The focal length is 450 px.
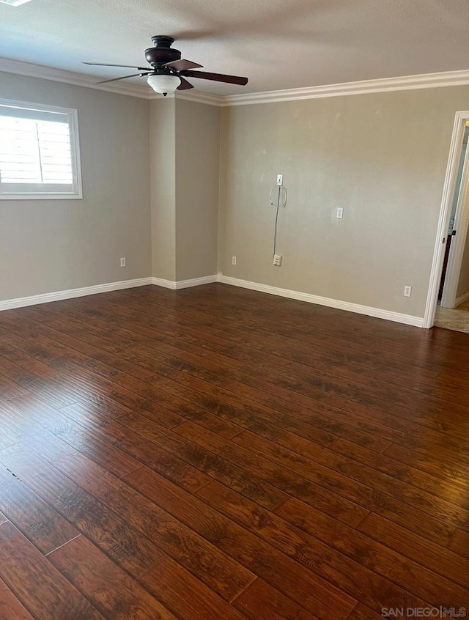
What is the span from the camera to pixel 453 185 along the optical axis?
4.41 meters

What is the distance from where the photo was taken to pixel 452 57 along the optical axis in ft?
11.9

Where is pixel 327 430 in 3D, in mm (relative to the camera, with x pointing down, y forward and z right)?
(745, 2752, 577)

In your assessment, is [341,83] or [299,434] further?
[341,83]

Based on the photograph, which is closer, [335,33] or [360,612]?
[360,612]

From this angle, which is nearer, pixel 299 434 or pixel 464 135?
pixel 299 434

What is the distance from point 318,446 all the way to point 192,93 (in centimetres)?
465

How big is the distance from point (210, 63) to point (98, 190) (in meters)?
2.10

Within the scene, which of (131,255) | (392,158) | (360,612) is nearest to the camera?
(360,612)

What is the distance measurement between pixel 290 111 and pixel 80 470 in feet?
15.6

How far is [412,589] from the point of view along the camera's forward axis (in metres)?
1.67

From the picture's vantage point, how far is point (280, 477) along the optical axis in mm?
2287

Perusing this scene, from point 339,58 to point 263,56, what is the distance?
648mm

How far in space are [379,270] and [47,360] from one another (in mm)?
3578

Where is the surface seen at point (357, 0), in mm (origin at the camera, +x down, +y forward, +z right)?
(-1770, 2545, 706)

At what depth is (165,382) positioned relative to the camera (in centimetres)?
331

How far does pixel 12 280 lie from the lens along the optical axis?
16.0 ft

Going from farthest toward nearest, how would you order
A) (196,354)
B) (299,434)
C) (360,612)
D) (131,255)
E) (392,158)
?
(131,255), (392,158), (196,354), (299,434), (360,612)

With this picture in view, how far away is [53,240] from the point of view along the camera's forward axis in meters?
5.13

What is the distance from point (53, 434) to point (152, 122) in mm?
4426

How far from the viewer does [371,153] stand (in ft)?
16.0

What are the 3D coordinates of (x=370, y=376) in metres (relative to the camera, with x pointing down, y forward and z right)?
(0.53, 3.57, 1.09)

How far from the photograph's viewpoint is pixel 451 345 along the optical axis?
170 inches
